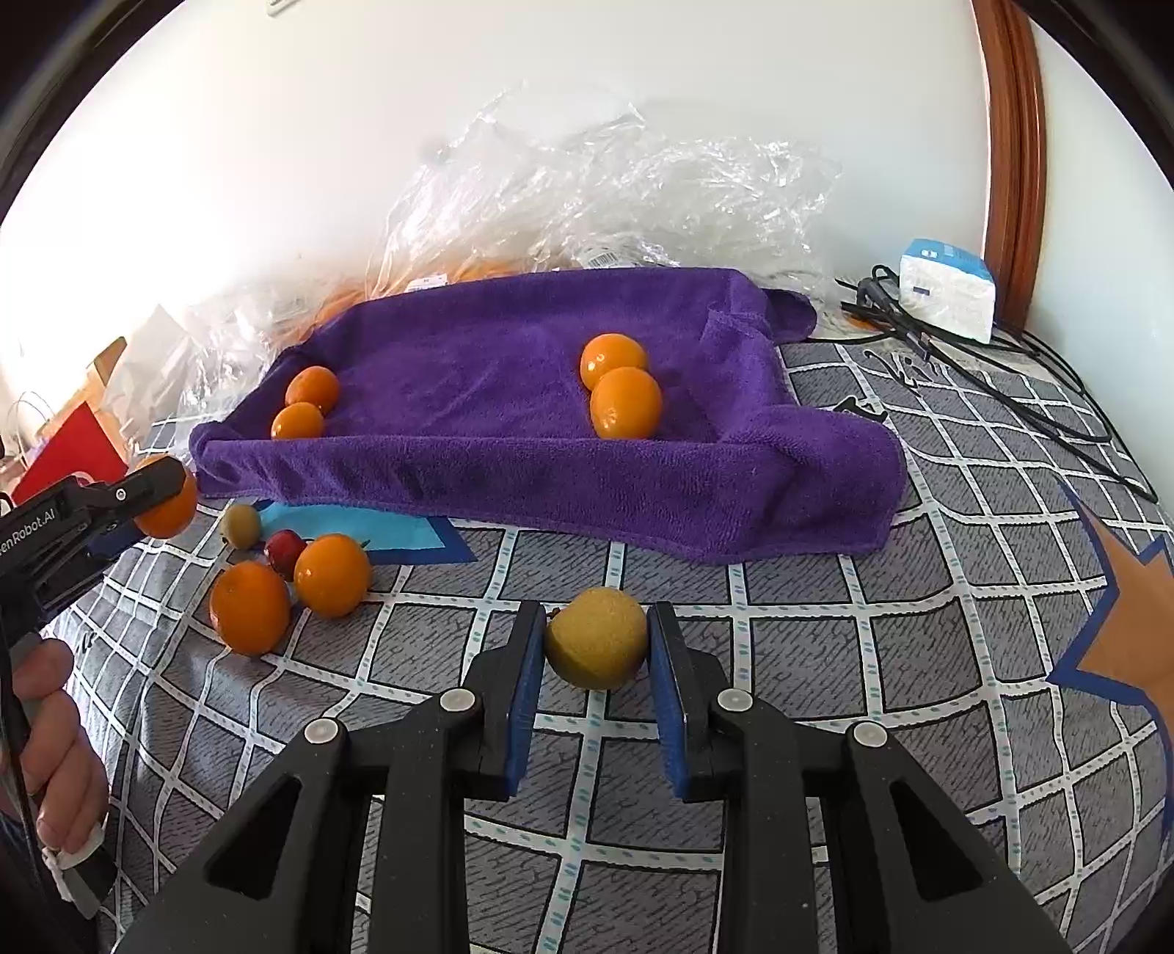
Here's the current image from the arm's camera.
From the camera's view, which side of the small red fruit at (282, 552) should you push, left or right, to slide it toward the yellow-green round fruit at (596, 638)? Left.
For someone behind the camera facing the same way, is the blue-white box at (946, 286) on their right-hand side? Yes.
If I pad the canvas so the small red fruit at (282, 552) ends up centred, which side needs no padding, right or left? Right.
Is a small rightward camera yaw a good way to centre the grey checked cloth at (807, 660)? Yes.
